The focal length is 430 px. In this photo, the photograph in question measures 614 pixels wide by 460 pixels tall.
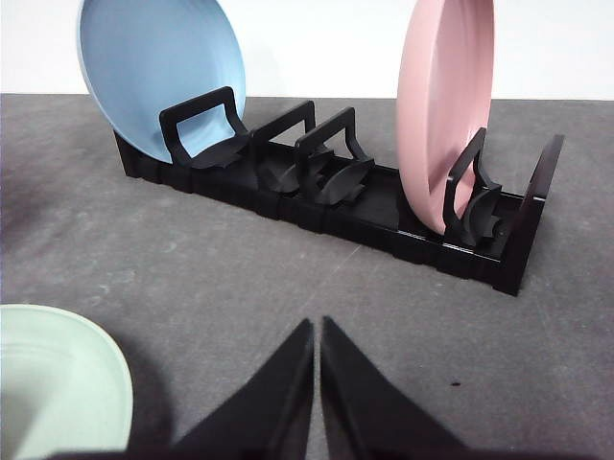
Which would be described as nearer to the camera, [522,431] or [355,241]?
[522,431]

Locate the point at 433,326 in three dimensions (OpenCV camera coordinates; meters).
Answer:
(0.077, 0.064, 0.285)

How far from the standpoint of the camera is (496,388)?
0.802 feet

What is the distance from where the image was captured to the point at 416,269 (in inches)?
13.13

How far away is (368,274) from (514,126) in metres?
0.38

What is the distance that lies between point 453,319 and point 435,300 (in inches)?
0.79

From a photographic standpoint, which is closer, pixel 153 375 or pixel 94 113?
pixel 153 375

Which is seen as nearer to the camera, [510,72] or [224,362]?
[224,362]

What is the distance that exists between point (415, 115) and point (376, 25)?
0.46 m

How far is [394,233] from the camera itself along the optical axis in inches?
13.40

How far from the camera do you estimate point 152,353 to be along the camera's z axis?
0.27 metres

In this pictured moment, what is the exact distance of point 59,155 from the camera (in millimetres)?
519

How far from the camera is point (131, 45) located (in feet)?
1.39

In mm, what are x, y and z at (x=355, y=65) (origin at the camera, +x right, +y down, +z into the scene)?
(62, -253, 675)

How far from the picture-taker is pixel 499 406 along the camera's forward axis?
0.23 metres

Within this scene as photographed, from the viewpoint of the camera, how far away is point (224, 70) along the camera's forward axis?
0.51 metres

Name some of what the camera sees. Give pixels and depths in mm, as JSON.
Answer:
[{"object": "black dish rack", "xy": [384, 205], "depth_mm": 408}]

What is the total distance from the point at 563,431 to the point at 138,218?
35.9 cm
